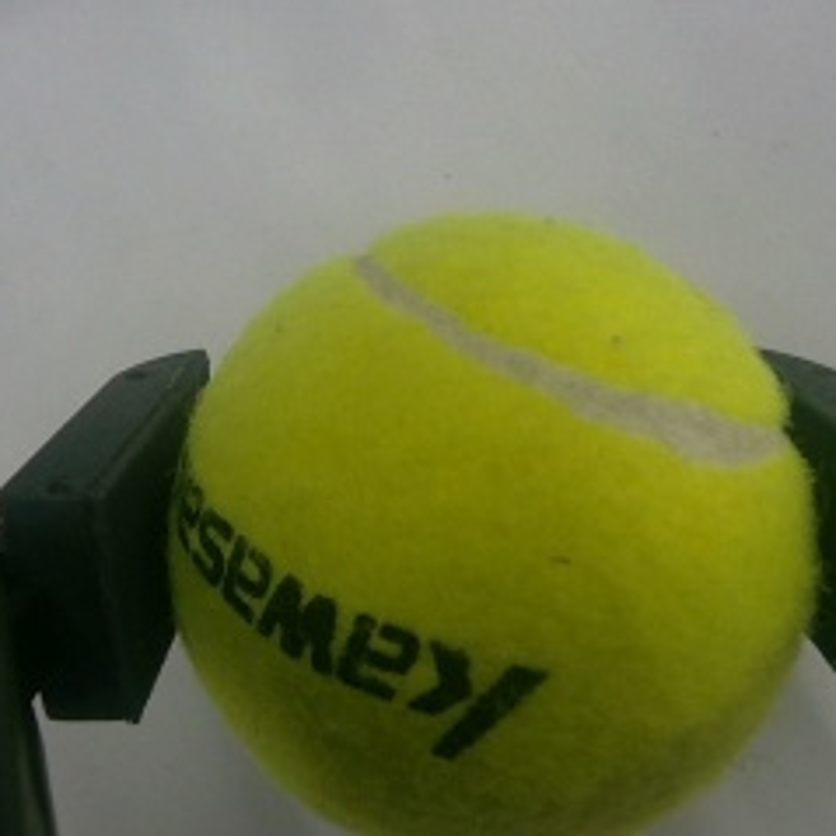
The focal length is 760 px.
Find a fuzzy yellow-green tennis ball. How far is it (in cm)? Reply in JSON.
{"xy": [491, 526], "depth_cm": 6.4}
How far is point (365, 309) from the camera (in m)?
0.075
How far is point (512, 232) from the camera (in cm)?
8.1
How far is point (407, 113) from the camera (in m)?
0.133
